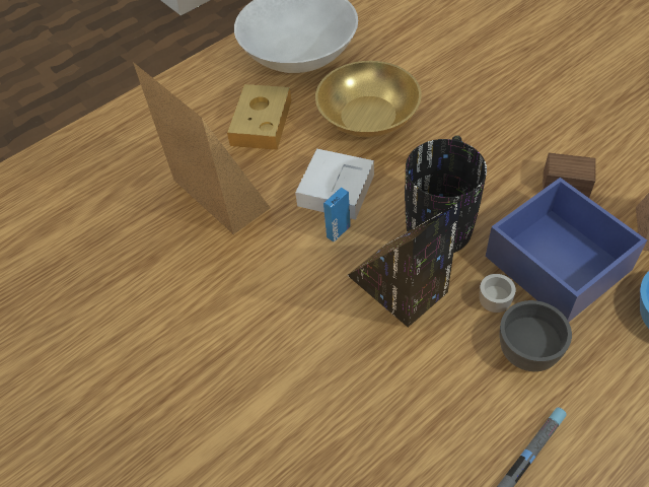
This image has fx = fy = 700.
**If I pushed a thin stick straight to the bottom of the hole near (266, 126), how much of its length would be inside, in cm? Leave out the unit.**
0.3

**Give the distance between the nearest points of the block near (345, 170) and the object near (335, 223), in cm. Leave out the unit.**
0.7

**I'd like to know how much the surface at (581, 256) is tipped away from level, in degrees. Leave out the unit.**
0

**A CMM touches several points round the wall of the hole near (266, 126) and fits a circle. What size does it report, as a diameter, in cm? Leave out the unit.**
1.7

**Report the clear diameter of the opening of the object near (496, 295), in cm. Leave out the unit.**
2.6

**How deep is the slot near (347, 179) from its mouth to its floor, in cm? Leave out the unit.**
0.4

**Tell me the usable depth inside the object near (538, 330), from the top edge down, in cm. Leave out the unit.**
2.1

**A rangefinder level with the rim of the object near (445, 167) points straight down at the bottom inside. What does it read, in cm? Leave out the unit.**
9.0

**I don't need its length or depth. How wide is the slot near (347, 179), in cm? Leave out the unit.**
2.3

